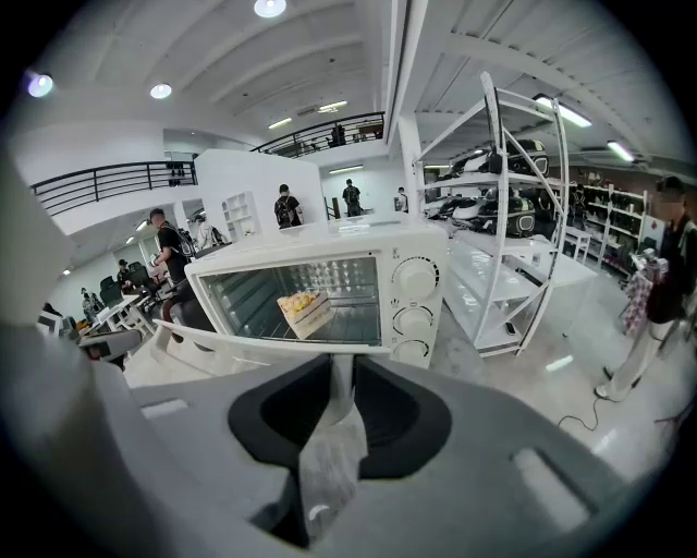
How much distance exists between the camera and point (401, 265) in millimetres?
173

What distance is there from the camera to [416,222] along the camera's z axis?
19.8 centimetres

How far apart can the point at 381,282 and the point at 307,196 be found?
385.7 centimetres

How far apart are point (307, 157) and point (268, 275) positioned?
5176 millimetres

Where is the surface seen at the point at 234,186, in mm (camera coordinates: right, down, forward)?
(-2874, -2303, 3514)

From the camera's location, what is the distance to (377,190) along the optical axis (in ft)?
15.24

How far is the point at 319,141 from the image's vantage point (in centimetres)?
424.2

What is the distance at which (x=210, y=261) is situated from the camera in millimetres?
218

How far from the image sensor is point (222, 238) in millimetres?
4148

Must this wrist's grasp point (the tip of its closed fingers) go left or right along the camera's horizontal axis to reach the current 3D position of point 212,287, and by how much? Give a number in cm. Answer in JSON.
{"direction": "left", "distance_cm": 25.5}

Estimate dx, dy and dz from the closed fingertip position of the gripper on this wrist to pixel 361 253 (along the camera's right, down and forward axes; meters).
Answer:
(0.024, -0.077, 0.072)

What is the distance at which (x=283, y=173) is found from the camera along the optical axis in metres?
3.32

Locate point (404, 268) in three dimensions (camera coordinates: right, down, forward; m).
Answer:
(0.064, -0.008, 0.174)

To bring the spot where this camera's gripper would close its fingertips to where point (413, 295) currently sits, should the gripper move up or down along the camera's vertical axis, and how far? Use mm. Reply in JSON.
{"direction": "up", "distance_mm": 30}

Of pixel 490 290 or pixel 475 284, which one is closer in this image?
pixel 490 290

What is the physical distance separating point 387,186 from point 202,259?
530.1cm

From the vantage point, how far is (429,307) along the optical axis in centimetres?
19.0

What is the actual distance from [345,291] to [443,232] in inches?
14.28

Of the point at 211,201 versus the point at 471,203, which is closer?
the point at 471,203

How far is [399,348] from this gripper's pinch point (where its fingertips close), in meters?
0.16

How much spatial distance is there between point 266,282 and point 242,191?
4.50 meters

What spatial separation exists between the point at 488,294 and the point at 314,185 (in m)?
3.66

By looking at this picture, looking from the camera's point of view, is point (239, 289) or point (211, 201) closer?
point (239, 289)

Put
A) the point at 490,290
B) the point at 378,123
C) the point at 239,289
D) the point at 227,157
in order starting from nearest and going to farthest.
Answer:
the point at 239,289 → the point at 490,290 → the point at 227,157 → the point at 378,123

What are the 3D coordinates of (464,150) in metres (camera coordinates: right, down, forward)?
(1.431, -1.499, 1.443)

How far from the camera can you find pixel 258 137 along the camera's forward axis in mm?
5073

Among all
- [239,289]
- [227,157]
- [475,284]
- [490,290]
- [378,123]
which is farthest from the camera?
[378,123]
